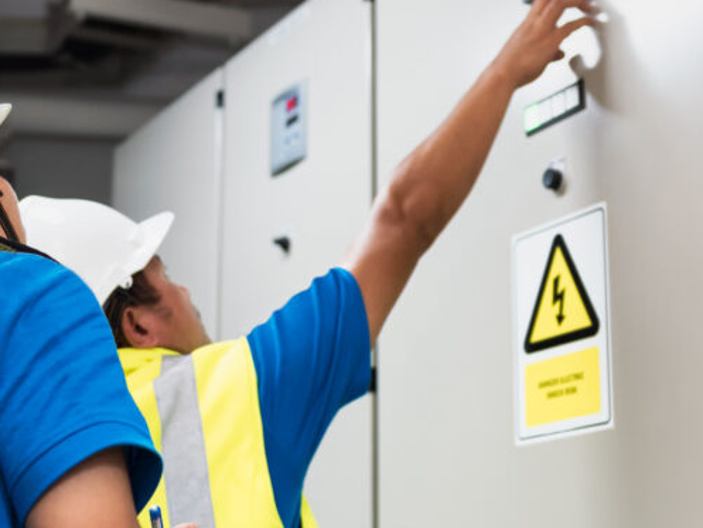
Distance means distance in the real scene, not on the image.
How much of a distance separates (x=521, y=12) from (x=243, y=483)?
3.27ft

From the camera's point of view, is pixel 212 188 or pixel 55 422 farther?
pixel 212 188

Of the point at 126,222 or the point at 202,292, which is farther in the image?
the point at 202,292

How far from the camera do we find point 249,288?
307 cm

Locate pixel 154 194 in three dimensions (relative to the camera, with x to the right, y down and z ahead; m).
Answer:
(-0.55, -0.19, 3.68)

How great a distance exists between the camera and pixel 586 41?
207 cm

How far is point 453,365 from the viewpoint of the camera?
230 centimetres

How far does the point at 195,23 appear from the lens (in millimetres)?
3801

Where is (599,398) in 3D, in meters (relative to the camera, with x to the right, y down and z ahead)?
(0.36, 0.19, 1.95)

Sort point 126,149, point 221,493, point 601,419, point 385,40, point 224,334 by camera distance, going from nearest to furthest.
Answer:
point 221,493 → point 601,419 → point 385,40 → point 224,334 → point 126,149

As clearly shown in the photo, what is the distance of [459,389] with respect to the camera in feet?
7.49

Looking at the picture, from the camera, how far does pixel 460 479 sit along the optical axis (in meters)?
2.25

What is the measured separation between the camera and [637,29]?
1.97 m

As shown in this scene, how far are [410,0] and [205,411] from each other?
3.86 feet

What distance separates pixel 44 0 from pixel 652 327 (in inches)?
129

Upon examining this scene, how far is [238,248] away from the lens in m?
3.14

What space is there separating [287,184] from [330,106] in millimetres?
234

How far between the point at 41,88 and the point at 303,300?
3177 millimetres

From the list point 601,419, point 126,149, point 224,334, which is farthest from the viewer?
point 126,149

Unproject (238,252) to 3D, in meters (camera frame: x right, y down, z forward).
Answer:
(-0.27, -0.03, 3.14)

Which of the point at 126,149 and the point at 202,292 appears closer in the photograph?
the point at 202,292

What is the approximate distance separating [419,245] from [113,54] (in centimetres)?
285

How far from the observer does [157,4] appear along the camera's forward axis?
3.73 meters
